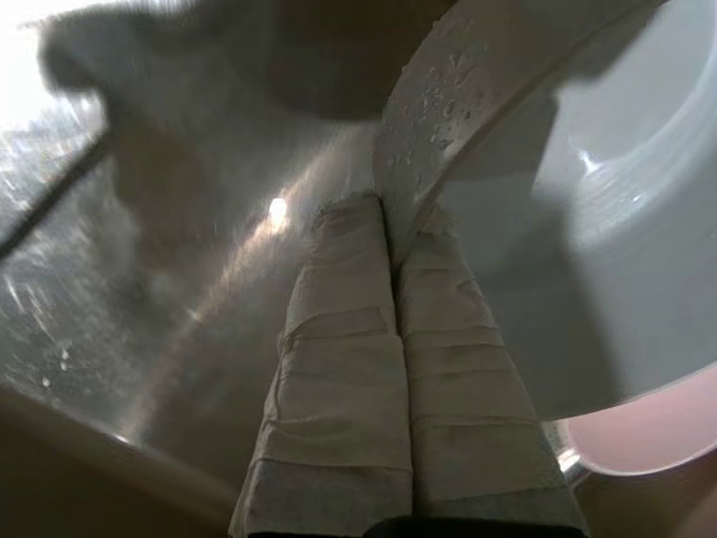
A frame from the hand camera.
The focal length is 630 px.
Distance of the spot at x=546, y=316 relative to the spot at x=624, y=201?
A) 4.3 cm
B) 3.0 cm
A)
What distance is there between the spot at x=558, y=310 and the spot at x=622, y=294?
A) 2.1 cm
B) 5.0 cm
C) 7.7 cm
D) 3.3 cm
A)
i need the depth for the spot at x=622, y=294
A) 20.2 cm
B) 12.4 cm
A)
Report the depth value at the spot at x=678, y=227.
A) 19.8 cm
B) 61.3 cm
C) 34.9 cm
A)
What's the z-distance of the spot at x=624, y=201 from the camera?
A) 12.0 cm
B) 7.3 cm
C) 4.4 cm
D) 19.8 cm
D)
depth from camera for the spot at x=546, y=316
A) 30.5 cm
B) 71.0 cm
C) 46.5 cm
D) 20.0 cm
D)
